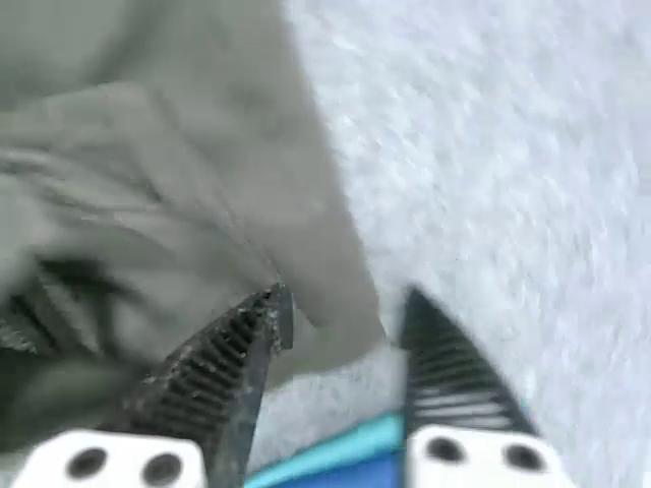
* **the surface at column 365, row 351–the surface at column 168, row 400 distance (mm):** 151
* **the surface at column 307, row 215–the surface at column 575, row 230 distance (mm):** 150
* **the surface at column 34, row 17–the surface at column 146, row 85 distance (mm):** 40
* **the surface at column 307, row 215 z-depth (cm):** 20
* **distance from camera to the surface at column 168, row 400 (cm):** 9
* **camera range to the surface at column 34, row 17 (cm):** 15
